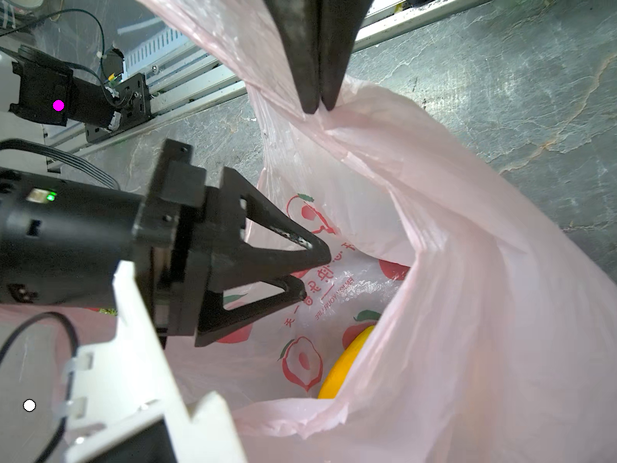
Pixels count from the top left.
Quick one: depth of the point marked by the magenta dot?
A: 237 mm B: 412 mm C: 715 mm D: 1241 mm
B
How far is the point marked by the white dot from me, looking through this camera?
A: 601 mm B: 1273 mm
A
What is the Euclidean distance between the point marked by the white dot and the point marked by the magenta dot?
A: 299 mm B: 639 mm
B
